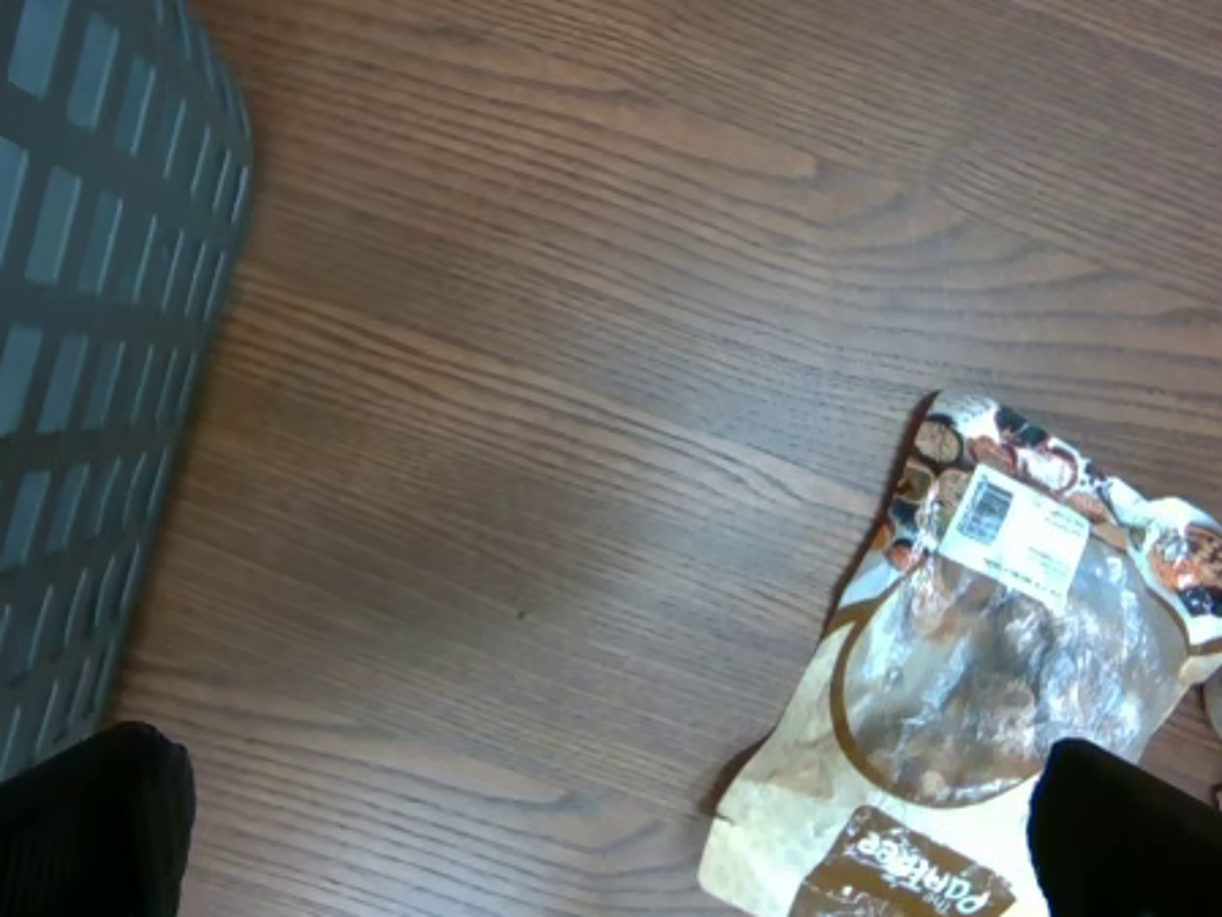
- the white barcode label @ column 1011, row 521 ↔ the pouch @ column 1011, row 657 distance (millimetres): 53
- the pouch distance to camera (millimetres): 344
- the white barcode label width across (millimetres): 50
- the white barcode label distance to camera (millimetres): 347
